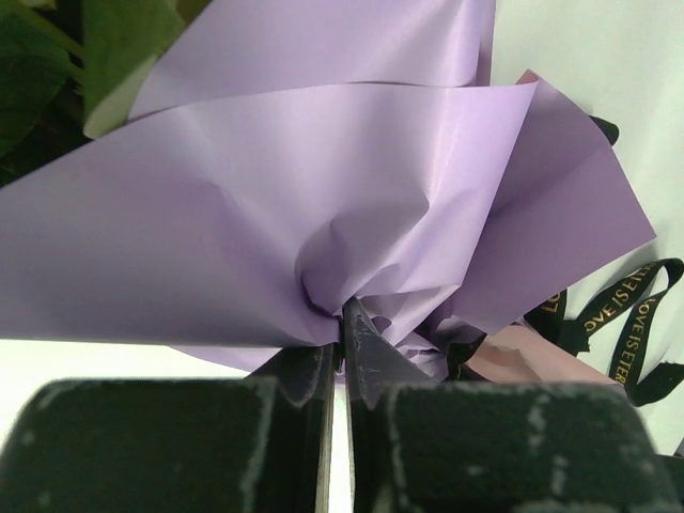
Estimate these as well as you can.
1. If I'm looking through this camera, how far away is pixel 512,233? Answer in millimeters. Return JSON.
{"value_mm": 175}
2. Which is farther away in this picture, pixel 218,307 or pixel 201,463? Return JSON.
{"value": "pixel 218,307"}
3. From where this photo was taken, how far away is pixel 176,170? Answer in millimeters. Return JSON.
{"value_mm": 111}
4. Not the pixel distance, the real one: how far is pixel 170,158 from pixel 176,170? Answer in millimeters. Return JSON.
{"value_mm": 4}
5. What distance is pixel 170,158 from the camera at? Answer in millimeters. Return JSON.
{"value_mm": 112}
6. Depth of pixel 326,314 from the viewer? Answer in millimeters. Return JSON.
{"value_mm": 128}
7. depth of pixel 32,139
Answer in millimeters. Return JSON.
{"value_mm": 127}
